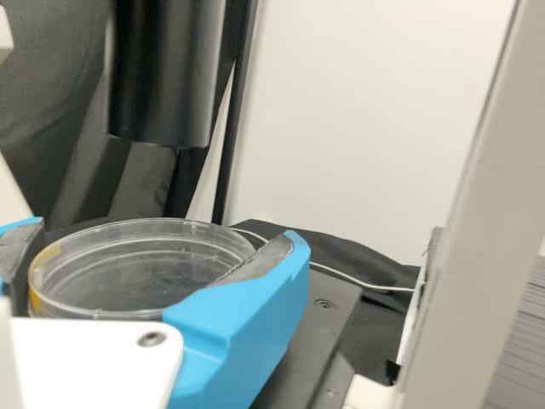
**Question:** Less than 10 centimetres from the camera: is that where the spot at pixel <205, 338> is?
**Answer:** yes

